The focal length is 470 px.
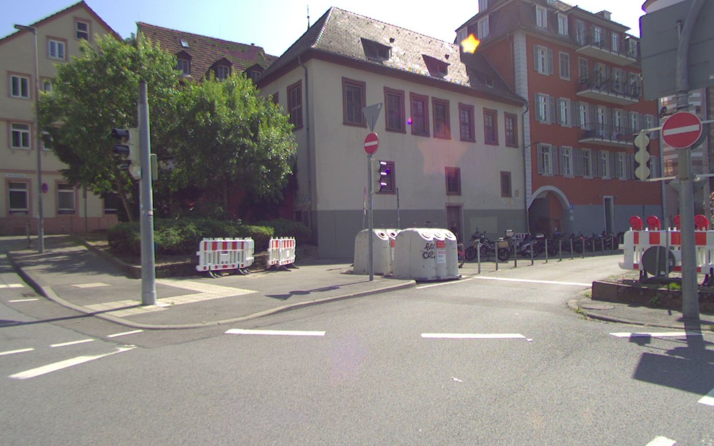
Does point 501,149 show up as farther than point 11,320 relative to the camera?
Yes

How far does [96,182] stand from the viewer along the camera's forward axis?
17.4m

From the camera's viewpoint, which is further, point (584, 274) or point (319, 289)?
point (584, 274)

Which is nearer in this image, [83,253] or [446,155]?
[83,253]

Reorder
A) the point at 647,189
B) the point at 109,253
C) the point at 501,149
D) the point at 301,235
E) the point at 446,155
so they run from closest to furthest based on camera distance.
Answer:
the point at 109,253
the point at 301,235
the point at 446,155
the point at 501,149
the point at 647,189

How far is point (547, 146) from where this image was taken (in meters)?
34.8

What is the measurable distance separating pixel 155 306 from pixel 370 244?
26.7ft

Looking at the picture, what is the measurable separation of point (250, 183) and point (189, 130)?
2973mm

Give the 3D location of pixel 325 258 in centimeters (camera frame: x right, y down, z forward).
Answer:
(-150, 162, 2230)

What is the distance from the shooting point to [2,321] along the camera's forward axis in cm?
724

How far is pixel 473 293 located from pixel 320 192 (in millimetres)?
12576

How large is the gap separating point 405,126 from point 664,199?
31.7 meters

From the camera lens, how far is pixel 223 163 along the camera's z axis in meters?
15.9

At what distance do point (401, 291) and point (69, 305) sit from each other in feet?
22.4

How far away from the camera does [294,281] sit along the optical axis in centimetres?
1208

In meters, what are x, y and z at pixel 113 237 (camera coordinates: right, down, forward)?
(-7.78, 0.44, 14.95)

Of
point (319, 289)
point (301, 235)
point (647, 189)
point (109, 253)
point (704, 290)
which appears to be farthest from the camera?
point (647, 189)

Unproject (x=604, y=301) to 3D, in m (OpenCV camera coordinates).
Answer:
(5.00, 1.53, 9.41)

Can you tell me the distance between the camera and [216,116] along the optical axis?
16.4m

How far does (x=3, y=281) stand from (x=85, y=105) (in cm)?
694

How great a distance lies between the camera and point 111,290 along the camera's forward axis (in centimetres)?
1022

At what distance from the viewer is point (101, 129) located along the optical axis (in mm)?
15587

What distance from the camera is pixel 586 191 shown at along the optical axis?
36.8m
